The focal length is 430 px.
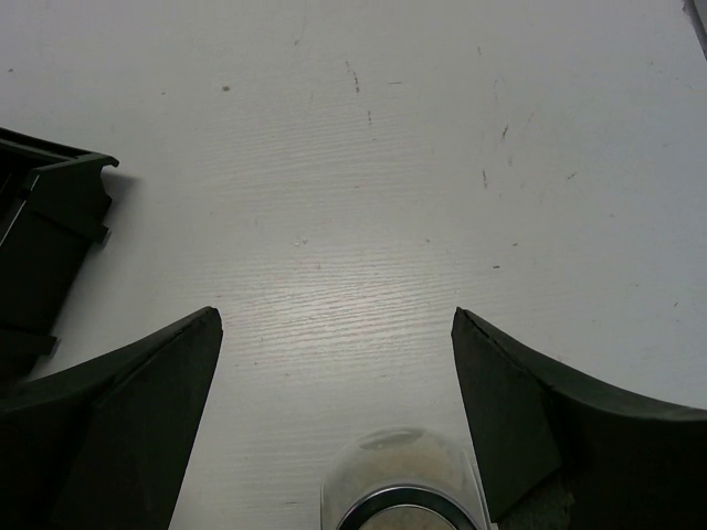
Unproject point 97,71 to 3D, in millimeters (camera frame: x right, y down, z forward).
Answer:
(-230, -180, 385)

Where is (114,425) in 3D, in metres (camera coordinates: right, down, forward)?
(-0.047, 0.030, 0.084)

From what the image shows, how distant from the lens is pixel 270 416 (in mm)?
293

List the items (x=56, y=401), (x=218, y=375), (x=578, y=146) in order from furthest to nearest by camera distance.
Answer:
(x=578, y=146) → (x=218, y=375) → (x=56, y=401)

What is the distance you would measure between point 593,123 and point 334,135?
0.662 feet

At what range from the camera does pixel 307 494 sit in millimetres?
278

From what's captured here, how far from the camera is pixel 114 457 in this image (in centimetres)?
8.4

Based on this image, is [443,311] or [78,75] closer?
[443,311]

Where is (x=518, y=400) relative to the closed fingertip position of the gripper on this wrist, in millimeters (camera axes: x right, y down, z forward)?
(41, 11, -58)

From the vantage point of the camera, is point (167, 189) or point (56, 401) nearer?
point (56, 401)

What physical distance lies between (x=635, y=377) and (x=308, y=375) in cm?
21.6

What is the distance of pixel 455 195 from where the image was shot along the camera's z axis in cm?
32.5

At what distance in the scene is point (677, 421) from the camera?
4.8 centimetres

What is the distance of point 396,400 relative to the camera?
28.9 cm

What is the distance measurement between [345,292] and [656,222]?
0.749 feet

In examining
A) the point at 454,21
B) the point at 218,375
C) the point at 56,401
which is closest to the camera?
the point at 56,401

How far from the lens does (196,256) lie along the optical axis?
1.080ft

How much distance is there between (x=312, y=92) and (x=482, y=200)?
16.7 centimetres

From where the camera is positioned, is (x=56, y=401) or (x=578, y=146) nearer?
(x=56, y=401)

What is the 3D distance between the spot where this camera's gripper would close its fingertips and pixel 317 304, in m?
0.163

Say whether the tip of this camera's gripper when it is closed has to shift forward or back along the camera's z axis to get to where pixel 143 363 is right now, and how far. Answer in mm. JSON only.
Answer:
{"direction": "back", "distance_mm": 55}

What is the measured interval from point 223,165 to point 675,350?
0.352 meters

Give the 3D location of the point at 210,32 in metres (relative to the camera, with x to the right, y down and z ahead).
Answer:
(-0.129, -0.216, 0.386)

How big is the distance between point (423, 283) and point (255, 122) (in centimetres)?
19.2

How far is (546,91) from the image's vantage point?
0.342m

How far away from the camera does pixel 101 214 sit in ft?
1.112

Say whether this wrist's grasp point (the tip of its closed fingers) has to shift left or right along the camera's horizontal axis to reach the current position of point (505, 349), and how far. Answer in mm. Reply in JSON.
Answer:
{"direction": "right", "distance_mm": 43}
